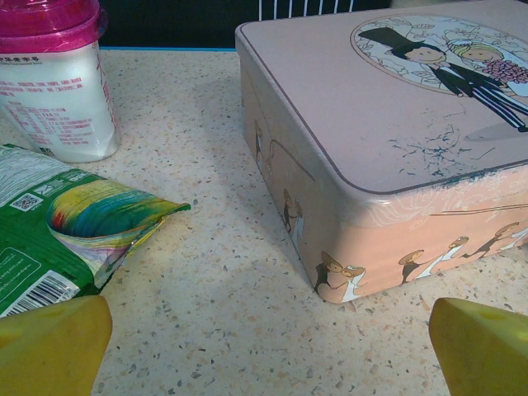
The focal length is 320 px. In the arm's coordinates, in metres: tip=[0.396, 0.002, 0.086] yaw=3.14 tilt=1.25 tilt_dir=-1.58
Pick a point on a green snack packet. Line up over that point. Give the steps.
Green snack packet: at (58, 239)
Going straight down, the gripper lands at: (263, 386)
Gap right in the picture ≈ -0.107 m
Gap up in the picture ≈ 0.057 m
Picture right, in the arm's axes = (cos(yaw), sin(yaw)) = (cos(3.14), sin(3.14)) = (-1.000, 0.002)
Picture up, in the arm's axes = (-sin(yaw), cos(yaw)) = (-0.002, -1.000)
Move = gap right × picture right + gap up × picture up = -0.107 × (-1.000, 0.002) + 0.057 × (-0.002, -1.000) = (0.107, -0.057) m
New position = tip + move = (0.396, 0.002) + (0.107, -0.057) = (0.503, -0.055) m
Length of the move = √(0.107² + (-0.057)²) = 0.121 m
Lined up before the move (within 0.02 m)? 0.121 ≥ 0.02, so no
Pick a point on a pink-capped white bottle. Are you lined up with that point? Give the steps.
Pink-capped white bottle: at (54, 82)
Going straight down, the gripper lands at: (263, 386)
Gap right in the picture ≈ -0.130 m
Gap up in the picture ≈ 0.142 m
Picture right, in the arm's axes = (cos(yaw), sin(yaw)) = (cos(3.14), sin(3.14)) = (-1.000, 0.002)
Picture up, in the arm's axes = (-sin(yaw), cos(yaw)) = (-0.002, -1.000)
Move = gap right × picture right + gap up × picture up = -0.130 × (-1.000, 0.002) + 0.142 × (-0.002, -1.000) = (0.130, -0.142) m
New position = tip + move = (0.396, 0.002) + (0.130, -0.142) = (0.526, -0.140) m
Length of the move = √(0.130² + (-0.142)²) = 0.193 m
Lined up (within 0.02 m)? 0.193 ≥ 0.02, so no
